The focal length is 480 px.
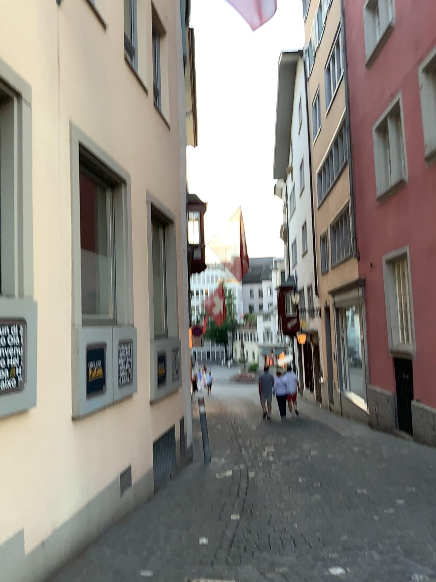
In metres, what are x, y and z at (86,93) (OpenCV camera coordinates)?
(-1.20, -1.76, 4.43)

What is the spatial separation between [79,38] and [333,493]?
196 inches

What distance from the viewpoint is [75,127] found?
4.09 m

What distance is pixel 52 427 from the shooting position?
349cm

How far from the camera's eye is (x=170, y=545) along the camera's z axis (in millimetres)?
3938

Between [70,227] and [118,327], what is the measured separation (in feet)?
4.73

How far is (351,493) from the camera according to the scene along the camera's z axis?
4820 millimetres

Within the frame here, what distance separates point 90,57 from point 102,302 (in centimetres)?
237

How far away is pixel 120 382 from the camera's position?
484 cm

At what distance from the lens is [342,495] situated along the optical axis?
4785mm

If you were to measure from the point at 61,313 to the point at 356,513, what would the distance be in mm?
3128

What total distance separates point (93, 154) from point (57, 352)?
6.45 ft

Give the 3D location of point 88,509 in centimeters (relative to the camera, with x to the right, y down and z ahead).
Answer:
(-108, 188, 404)

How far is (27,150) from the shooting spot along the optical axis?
328cm

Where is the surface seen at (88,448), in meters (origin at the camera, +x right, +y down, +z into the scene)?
(-1.09, 1.38, 4.08)

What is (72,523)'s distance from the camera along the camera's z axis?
3.76 meters

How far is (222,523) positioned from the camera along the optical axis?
4383mm
